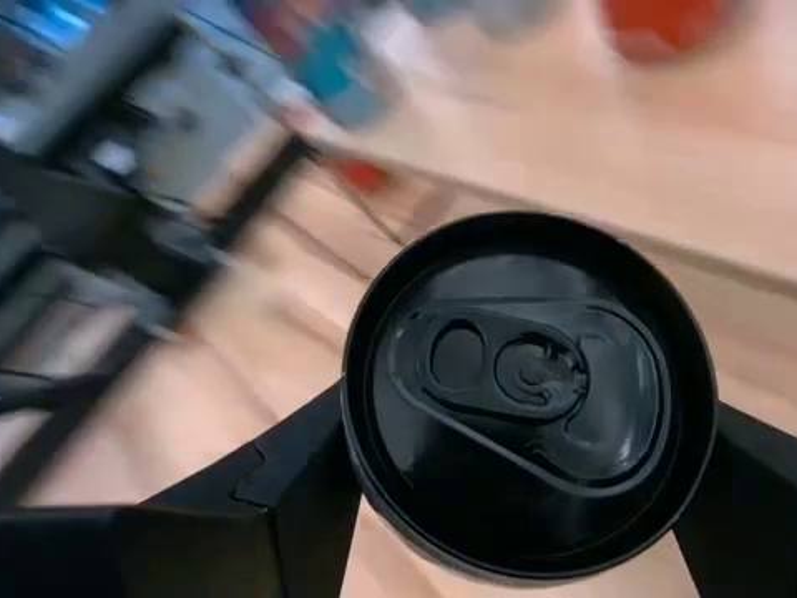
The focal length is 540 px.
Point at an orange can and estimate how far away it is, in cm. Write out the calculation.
Pixel: (660, 27)
Opposite edges: (611, 30), (714, 30)
Size in the image = 714 − 611 = 103 px
Actual size ≈ 4.2 cm
Distance = focal length × actual size ÷ size in the image = 540 × 4.2 ÷ 103 = 22.0 cm
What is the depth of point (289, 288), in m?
0.548
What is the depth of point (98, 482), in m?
0.530
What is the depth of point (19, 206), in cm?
48.7
